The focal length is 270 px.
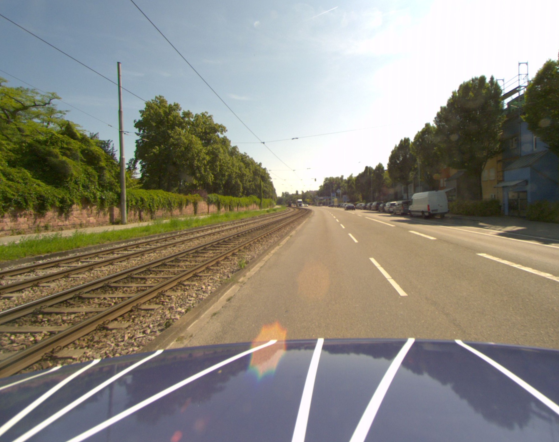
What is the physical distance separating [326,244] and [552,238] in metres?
10.5

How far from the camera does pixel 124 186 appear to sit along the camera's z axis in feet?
80.4

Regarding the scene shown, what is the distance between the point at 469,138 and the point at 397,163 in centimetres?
2272

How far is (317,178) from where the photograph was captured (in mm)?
46236

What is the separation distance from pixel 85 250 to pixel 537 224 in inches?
907

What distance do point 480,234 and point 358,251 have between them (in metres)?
8.03

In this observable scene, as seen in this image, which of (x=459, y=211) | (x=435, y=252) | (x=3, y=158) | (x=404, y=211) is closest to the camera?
(x=435, y=252)

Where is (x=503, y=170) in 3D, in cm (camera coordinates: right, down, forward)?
(2242, -497, 2321)

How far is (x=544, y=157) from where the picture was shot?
1644 cm

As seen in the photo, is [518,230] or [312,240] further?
[518,230]

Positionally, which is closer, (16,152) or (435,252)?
(435,252)

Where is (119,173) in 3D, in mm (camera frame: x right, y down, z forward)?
(-11039, -3451, 20979)

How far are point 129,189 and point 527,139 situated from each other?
33.1m

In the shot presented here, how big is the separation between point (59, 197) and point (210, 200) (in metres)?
22.1

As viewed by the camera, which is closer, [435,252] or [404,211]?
[435,252]

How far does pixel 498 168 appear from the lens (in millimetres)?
23970

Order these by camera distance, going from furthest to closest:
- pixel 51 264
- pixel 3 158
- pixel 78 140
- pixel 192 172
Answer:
1. pixel 192 172
2. pixel 78 140
3. pixel 3 158
4. pixel 51 264

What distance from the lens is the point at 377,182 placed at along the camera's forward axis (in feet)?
203

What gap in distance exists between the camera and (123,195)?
71.0 ft

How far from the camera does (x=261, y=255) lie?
9.04 m

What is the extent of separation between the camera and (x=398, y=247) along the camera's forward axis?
882cm

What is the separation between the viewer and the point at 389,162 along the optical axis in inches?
1809

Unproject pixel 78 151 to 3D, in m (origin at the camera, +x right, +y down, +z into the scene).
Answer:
(-11.97, -4.28, 18.31)
